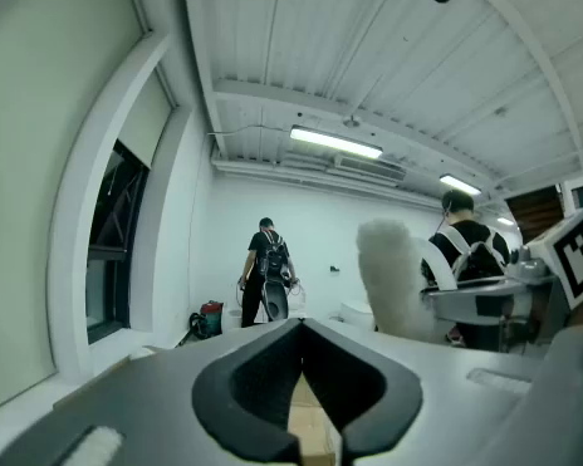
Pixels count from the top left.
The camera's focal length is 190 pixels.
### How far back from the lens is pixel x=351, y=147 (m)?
Roughly 2.145 meters.

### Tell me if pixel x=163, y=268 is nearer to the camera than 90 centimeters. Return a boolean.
False

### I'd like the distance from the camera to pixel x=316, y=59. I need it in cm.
Roughly 134.9 centimeters.

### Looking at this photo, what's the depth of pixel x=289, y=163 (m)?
Roughly 2.946 meters.

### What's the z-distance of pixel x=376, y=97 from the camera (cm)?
Roughly 165.5 centimeters.

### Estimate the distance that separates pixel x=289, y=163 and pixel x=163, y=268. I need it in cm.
Roughly 229.6 centimeters.

